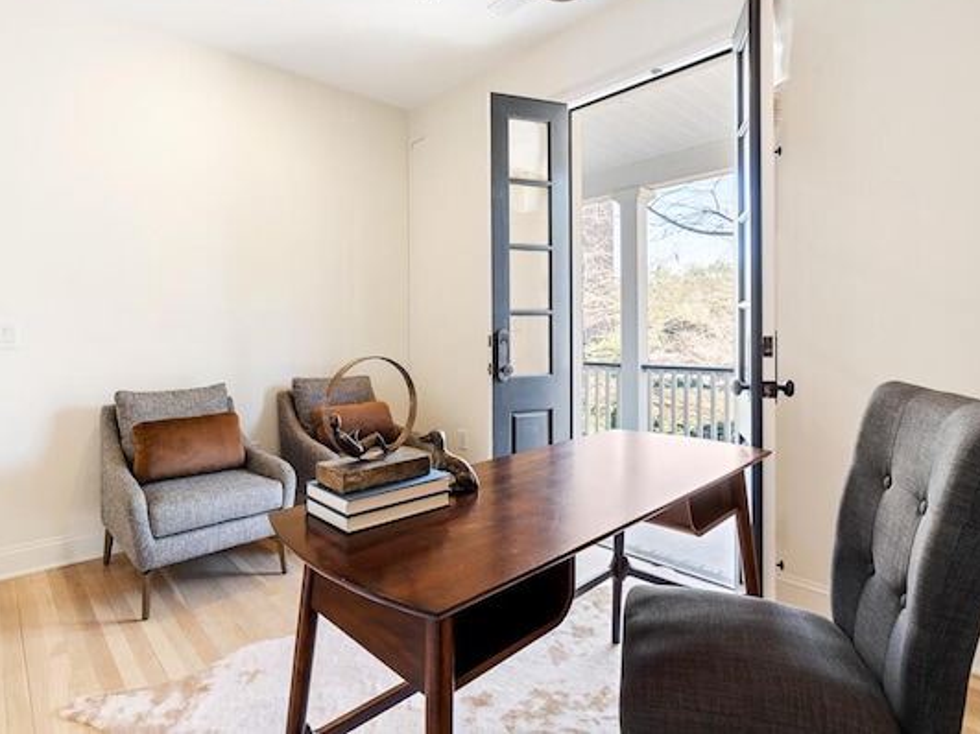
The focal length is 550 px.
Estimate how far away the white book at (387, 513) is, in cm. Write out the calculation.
Edge pixels: (307, 511), (450, 504)
Real size ≈ 30.4 cm
Size in pixels = √((450 - 307)² + (511 - 504)²) = 143 px
Distance = focal length × real size / size in pixels = 550 × 30.4 / 143 = 116.9 cm
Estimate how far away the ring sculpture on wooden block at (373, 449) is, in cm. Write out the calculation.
Edge pixels: (372, 355), (372, 489)
Real size ≈ 29.5 cm
Size in pixels = 489 - 355 = 134 px
Distance = focal length × real size / size in pixels = 550 × 29.5 / 134 = 121.1 cm
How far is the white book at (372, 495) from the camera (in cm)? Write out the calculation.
Edge pixels: (307, 496), (451, 481)
Real size ≈ 30.9 cm
Size in pixels = √((451 - 307)² + (496 - 481)²) = 145 px
Distance = focal length × real size / size in pixels = 550 × 30.9 / 145 = 117.2 cm
